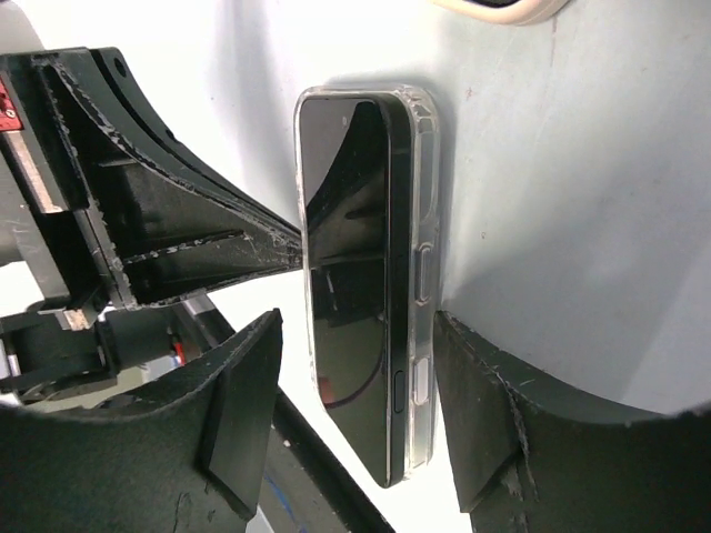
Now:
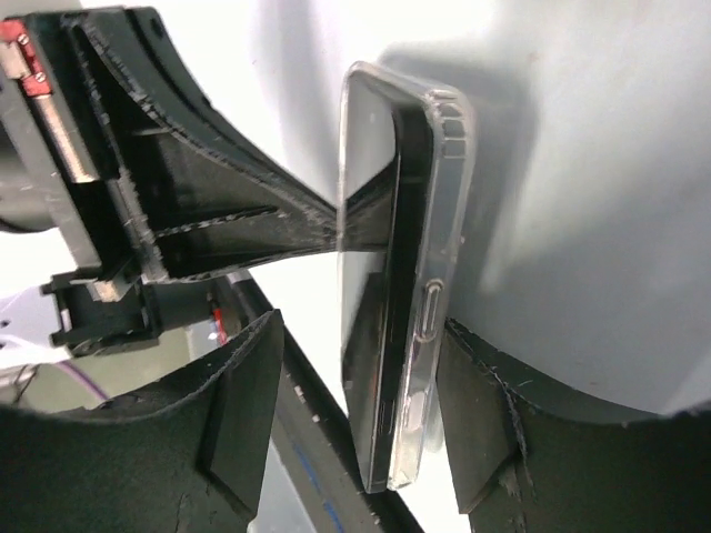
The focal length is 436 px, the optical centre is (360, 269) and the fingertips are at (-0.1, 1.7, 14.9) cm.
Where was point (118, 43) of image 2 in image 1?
[86, 81]
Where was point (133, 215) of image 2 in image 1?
[102, 244]
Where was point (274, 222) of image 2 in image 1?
[241, 245]
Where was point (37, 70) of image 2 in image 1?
[7, 106]
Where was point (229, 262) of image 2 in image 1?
[197, 286]
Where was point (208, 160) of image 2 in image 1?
[175, 188]
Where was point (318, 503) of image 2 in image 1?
[293, 531]
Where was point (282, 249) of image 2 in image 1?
[249, 270]
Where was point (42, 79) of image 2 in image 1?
[13, 115]
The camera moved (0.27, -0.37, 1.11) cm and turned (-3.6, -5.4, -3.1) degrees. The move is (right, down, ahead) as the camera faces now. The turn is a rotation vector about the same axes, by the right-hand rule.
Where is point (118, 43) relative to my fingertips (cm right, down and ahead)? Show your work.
Match in image 1: (86, 81)
Lens distortion: small
Corrected for the turn = (86, 81) rotated by (3.6, 5.4, 3.1) degrees = (144, 45)
Disparity in x = 144 − 118 = 26 px
Pixels from centre = 144 − 360 = -216 px
Depth = (focal length × move right − pixels from centre × move ahead) / disparity = (436 × 0.27 − (-216) × 1.11) / 26 = (117.72 − (-239.76)) / 26 = 357.48 / 26 = 13.7 cm
Right of the camera ≈ -7.7 cm
Down from the camera ≈ -7.2 cm
Offset = (right, down, depth) − fingertips = (-7.7, -7.2, 13.7) − (-0.1, 1.7, 14.9) = (-7.6, -8.9, -1.2) cm
If I closed now, would that point be between the fingertips? no
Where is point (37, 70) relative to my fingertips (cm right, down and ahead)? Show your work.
Match in image 1: (7, 106)
Lens distortion: small
Corrected for the turn = (7, 106) rotated by (3.6, 5.4, 3.1) degrees = (72, 69)
Disparity in x = 72 − 37 = 35 px
Pixels from centre = 72 − 360 = -288 px
Depth = (focal length × move right − pixels from centre × move ahead) / disparity = (436 × 0.27 − (-288) × 1.11) / 35 = (117.72 − (-319.68)) / 35 = 437.4 / 35 = 12.5 cm
Right of the camera ≈ -9.4 cm
Down from the camera ≈ -5.8 cm
Offset = (right, down, depth) − fingertips = (-9.4, -5.8, 12.5) − (-0.1, 1.7, 14.9) = (-9.3, -7.5, -2.4) cm
If I closed now, would that point be between the fingertips? no
